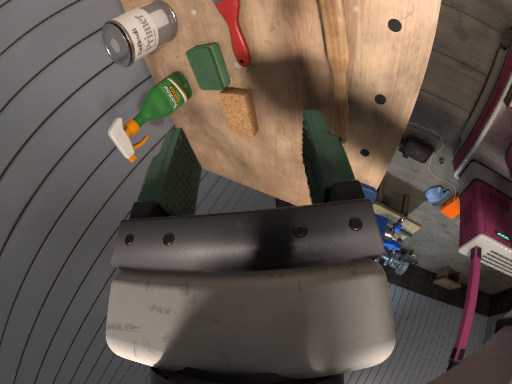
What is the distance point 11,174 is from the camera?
0.25m

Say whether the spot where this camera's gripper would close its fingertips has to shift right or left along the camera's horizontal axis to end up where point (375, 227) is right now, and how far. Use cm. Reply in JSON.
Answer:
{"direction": "right", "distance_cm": 4.3}

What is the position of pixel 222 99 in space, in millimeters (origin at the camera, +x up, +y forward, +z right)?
(190, 413, -69)

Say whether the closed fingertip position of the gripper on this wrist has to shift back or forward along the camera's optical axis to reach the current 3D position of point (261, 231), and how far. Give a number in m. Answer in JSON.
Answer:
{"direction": "back", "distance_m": 0.062}

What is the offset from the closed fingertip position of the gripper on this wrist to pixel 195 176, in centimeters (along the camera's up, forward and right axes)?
(-2.1, 0.3, -3.1)

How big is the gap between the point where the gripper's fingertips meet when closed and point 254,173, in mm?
517

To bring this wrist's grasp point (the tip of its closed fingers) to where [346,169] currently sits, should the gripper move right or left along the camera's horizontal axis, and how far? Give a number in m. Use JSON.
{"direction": "right", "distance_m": 0.042}

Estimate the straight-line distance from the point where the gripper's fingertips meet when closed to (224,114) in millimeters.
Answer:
404

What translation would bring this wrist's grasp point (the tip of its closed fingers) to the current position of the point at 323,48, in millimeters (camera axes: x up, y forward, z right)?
(178, 129, 104)

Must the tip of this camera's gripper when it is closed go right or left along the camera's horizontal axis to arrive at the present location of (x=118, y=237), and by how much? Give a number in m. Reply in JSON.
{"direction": "left", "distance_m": 0.047}

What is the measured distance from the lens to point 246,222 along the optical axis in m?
0.07

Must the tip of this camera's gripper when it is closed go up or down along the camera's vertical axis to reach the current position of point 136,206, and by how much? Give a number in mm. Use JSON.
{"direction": "down", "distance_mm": 37}

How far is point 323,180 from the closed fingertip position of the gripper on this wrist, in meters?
0.06

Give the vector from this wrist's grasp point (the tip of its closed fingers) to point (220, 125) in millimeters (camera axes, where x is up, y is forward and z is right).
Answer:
(142, 410, -86)

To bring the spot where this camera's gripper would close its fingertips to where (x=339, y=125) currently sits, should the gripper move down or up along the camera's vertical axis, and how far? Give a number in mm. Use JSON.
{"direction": "up", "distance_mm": 74}

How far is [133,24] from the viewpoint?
0.25m

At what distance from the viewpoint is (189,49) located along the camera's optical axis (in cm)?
34.4

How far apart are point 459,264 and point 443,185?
137.1cm

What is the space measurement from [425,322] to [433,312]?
173mm

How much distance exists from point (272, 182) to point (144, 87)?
0.46 metres
